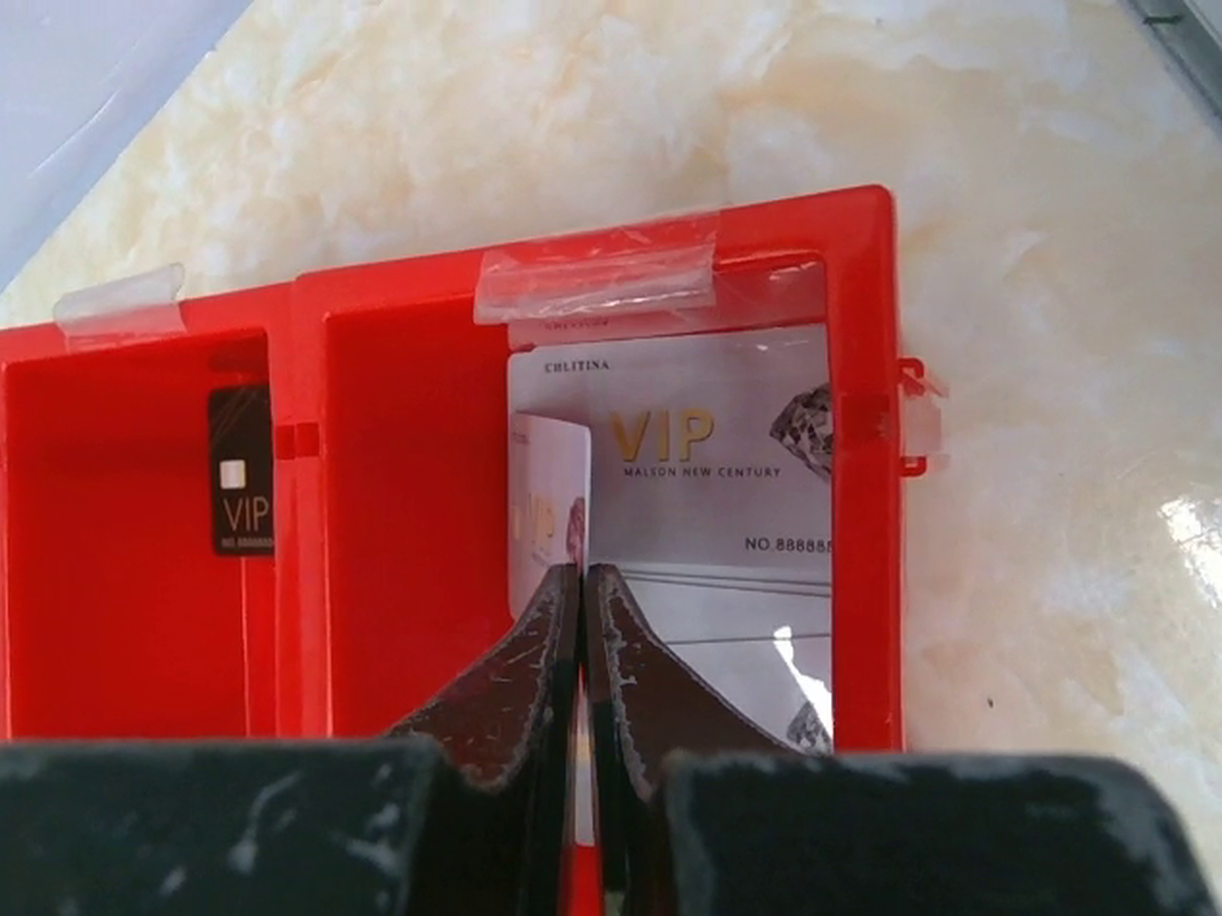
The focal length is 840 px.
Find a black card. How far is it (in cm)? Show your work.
Location: (237, 405)
Opposite edges: (239, 388), (243, 555)
Apparent size = √((243 − 239)² + (555 − 388)²) = 167 px
Physical size ≈ 5.3 cm
Depth = focal length × physical size ÷ apparent size = 840 × 5.3 ÷ 167 = 26.7 cm
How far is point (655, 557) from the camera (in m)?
0.208
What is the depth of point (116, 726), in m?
0.252
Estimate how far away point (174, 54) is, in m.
0.306
